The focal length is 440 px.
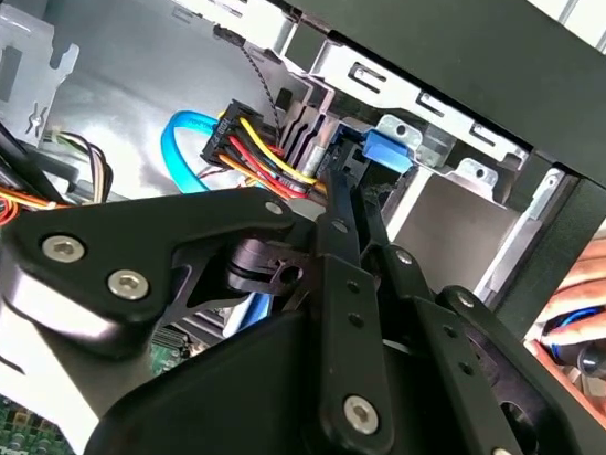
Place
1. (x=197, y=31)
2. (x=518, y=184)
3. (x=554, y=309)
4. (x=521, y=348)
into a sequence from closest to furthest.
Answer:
1. (x=521, y=348)
2. (x=518, y=184)
3. (x=197, y=31)
4. (x=554, y=309)

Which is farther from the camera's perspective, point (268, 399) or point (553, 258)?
point (553, 258)

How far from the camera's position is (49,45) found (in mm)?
216

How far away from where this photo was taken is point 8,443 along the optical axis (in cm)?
33.4

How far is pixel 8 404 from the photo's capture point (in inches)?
12.71

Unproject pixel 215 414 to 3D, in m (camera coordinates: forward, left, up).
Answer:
(0.062, 0.012, -0.027)

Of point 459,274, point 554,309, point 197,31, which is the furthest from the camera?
point 554,309

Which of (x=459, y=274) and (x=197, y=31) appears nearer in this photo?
(x=459, y=274)

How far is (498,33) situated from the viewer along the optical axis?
0.435 ft

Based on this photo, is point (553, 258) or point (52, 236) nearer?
point (52, 236)

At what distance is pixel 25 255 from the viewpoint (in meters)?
0.067

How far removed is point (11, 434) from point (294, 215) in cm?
35.0

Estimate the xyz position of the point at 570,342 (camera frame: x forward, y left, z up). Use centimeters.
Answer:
(35.4, -22.1, -9.6)

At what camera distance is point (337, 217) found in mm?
123

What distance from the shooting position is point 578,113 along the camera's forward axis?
14.4 centimetres

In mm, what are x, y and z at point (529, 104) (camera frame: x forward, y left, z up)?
(141, -74, 40)

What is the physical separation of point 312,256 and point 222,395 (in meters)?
0.046

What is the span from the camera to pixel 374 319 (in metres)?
0.086

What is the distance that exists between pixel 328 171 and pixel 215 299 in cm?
6.8

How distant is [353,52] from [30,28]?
0.571 feet

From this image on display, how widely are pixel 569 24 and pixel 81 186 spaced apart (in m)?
0.363

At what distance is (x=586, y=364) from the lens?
355 mm

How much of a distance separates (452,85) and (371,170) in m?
0.041
